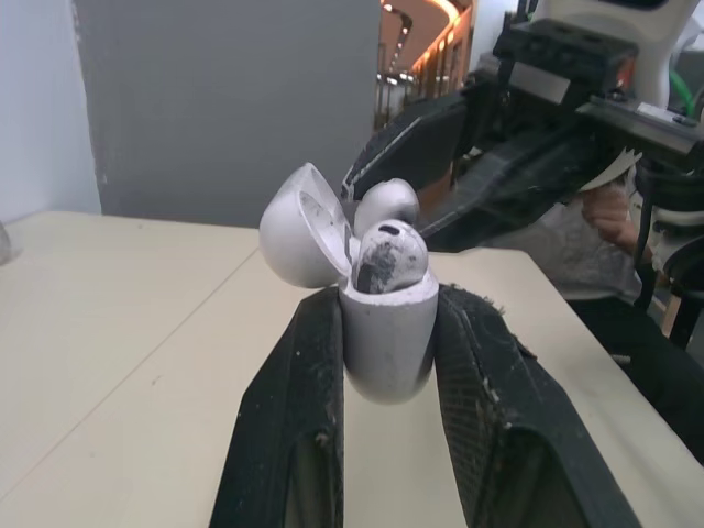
[request] How far away from the viewer does the person @ x=612, y=217 sit? [meters]
[reply] 0.837 meters
[request] How far apart are pixel x=435, y=226 and the white earbud case @ x=386, y=336 in real space, point to point? [meters]
[reply] 0.037 meters
[request] How far back from the lens is pixel x=272, y=397? [meters]
[reply] 0.064 meters
[request] What's the camera's distance to the white earbud case @ x=386, y=336? [meters]
[reply] 0.079 meters
[request] Tell me how far into the scene pixel x=645, y=465 sits, measured from the camera. [meters]
[reply] 0.266 meters
